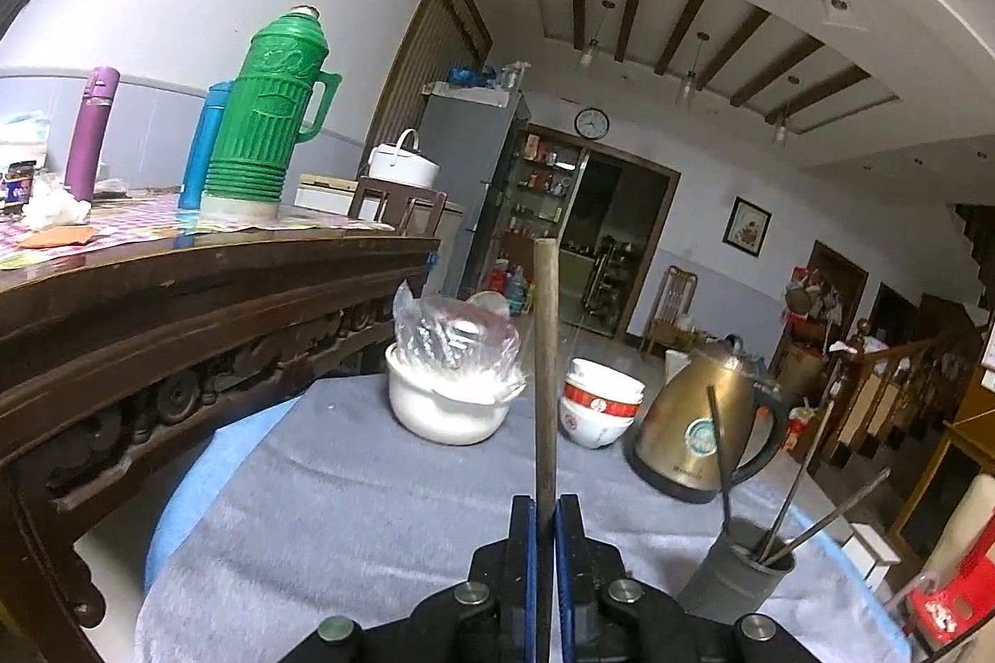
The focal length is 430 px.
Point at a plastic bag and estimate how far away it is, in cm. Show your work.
Position in the image: (461, 349)
Endpoints: (394, 330), (520, 368)
Apparent span = sqrt((520 - 394)^2 + (368 - 330)^2) = 132 px
Physical span ≈ 16.0 cm
Distance = focal length * physical span / apparent span = 430 * 16.0 / 132 = 52.1 cm
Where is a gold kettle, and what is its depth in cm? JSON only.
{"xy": [673, 458], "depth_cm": 57.0}
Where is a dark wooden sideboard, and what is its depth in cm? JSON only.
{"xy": [274, 295], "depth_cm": 43.0}
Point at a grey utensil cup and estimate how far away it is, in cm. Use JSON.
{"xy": [728, 585], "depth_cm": 31.7}
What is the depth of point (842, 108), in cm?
221.9
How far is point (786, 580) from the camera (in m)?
0.451
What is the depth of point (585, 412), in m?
0.603
